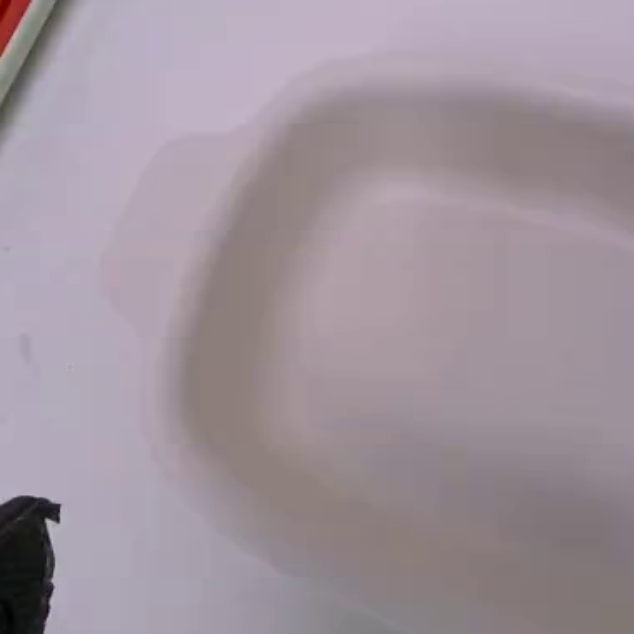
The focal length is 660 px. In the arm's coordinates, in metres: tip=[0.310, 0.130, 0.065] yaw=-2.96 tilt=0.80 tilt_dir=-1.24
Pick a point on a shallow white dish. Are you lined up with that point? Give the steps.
Shallow white dish: pixel (202, 386)
Where the gripper would land if it went straight down: (419, 527)
Gap right in the picture ≈ -0.057 m
Gap up in the picture ≈ 0.038 m
Picture right, in the arm's axes = (cos(yaw), sin(yaw)) = (cos(-2.96), sin(-2.96)) = (-0.984, -0.181)
Picture up, in the arm's axes = (-sin(yaw), cos(yaw)) = (0.181, -0.984)
Move = gap right × picture right + gap up × picture up = -0.057 × (-0.984, -0.181) + 0.038 × (0.181, -0.984) = (0.063, -0.027) m
Target = tip + move = (0.310, 0.130) + (0.063, -0.027) = (0.373, 0.103) m
Length of the move = √(0.063² + (-0.027)²) = 0.069 m
Lined up (within 0.02 m)? 0.069 ≥ 0.02, so no
